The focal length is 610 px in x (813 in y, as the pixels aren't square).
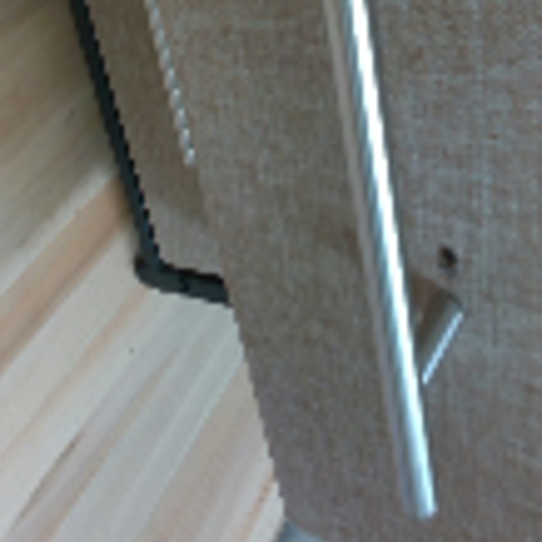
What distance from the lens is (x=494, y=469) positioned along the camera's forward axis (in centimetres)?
20.6

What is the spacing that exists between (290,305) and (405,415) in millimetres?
68

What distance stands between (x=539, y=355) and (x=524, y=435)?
25 millimetres

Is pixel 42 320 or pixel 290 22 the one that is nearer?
pixel 290 22

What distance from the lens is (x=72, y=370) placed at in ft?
1.538

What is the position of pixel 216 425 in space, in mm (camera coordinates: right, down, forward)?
(-54, 114, 608)

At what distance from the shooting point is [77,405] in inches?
18.69

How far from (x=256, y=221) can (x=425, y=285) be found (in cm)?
6.5

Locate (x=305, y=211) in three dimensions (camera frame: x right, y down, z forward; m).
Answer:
(0.012, -0.015, 0.205)

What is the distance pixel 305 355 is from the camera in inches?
9.43

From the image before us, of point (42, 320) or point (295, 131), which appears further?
point (42, 320)

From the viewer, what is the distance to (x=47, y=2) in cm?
42.3

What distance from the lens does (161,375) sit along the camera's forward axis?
0.544 m

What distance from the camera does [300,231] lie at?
0.691ft

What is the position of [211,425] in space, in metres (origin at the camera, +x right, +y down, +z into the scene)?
(-0.058, 0.113, 0.602)

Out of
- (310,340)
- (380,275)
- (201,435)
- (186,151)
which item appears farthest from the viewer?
(201,435)

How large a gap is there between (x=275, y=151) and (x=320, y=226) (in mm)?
24

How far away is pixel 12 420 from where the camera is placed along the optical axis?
43.2 cm

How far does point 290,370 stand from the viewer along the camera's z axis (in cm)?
25.0

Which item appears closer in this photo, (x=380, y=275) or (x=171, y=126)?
(x=380, y=275)

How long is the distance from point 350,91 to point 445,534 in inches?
5.99

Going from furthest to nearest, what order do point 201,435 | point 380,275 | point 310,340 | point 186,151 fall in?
point 201,435
point 186,151
point 310,340
point 380,275

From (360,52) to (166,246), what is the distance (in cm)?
34.9
